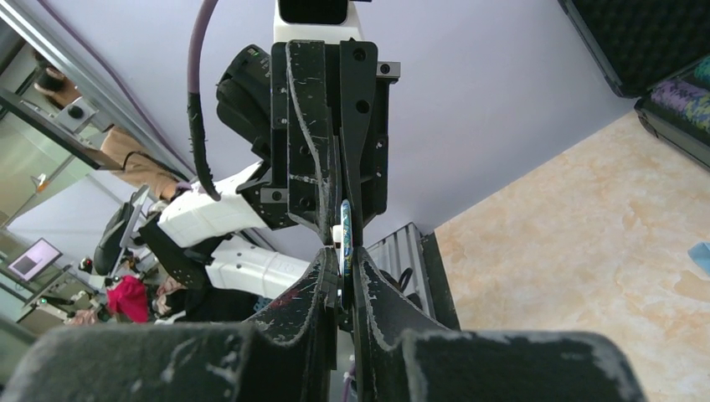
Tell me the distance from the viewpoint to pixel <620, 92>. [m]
I'd say 0.53 metres.
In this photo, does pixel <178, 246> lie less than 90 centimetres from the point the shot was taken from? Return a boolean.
true
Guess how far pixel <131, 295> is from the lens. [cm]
The camera is 249 centimetres from pixel <131, 295>.
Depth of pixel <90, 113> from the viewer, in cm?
Its depth is about 65 centimetres.
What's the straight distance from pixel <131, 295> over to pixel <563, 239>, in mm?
I get 2776 millimetres.
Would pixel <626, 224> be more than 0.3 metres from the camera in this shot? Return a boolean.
true
